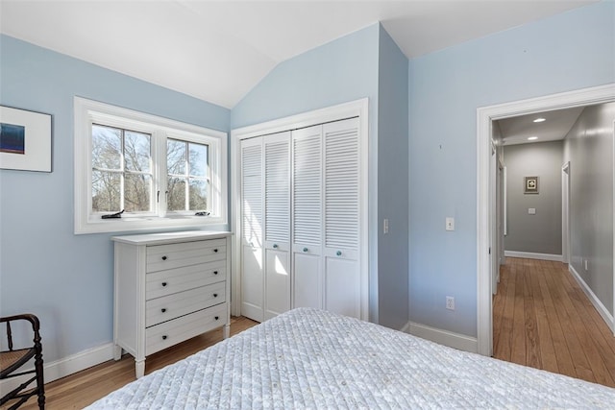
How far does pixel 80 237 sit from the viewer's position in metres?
2.17

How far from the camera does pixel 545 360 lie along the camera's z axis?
233cm

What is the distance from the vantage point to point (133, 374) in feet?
7.09

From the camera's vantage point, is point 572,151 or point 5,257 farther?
point 572,151

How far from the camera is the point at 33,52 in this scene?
6.41 ft

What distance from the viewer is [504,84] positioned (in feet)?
7.49

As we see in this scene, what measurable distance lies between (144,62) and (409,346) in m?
2.71

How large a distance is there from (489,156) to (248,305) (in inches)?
105

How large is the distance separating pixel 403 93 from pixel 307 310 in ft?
6.67

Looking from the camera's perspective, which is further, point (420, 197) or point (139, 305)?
point (420, 197)

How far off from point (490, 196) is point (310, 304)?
5.77 feet

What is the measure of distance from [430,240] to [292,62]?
206 cm

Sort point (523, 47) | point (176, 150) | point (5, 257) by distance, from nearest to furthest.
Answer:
1. point (5, 257)
2. point (523, 47)
3. point (176, 150)

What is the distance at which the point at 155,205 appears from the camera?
271 cm

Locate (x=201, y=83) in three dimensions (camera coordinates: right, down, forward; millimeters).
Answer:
(-1003, -1153, 2797)

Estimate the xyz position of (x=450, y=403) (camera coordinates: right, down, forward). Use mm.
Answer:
(436, 607, 904)

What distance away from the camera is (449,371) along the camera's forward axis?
1.08 meters

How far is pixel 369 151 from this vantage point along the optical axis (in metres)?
2.27

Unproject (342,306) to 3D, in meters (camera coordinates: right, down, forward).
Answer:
(0.29, 0.84, 2.43)

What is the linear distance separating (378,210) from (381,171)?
0.31 m

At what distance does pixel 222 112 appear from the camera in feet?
10.5

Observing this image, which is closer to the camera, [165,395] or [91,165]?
[165,395]

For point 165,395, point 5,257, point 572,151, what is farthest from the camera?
point 572,151
